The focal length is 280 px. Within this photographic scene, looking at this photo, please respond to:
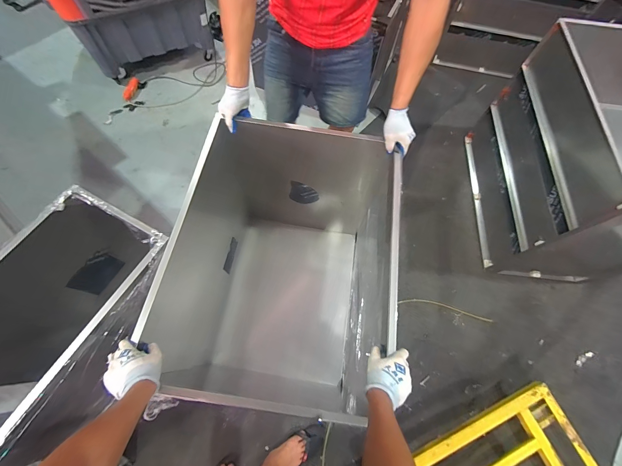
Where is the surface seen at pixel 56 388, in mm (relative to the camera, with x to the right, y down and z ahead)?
(-544, 332, 598)

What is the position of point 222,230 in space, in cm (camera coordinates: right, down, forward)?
(-33.4, -1.0, 105.4)

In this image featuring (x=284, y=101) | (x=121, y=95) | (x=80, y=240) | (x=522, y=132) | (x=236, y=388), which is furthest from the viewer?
(x=121, y=95)

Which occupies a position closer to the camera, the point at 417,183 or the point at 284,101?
the point at 284,101

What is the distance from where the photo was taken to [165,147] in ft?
5.613

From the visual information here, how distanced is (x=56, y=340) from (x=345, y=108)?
50.59 inches

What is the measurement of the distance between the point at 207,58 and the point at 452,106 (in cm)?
174.8

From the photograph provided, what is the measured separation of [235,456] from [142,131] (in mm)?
1818

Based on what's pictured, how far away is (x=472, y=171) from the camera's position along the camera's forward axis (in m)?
1.732

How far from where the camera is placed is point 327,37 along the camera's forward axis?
36.10 inches

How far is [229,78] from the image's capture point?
809 mm

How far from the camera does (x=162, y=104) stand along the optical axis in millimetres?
1854

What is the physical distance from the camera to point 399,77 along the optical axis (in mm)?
789

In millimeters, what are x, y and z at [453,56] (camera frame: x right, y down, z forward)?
(1028, -1277, 2025)

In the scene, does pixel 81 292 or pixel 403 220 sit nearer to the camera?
pixel 81 292

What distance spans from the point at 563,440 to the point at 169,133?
8.043ft

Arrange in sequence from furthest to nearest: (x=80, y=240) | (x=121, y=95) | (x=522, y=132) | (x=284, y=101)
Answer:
(x=121, y=95) → (x=522, y=132) → (x=284, y=101) → (x=80, y=240)

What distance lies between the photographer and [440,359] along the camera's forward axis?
1327 mm

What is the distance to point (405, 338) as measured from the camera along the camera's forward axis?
1.384 meters

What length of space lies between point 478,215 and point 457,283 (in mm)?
462

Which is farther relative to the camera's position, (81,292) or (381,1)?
(381,1)

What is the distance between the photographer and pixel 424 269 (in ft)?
4.841

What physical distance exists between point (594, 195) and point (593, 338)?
726 millimetres
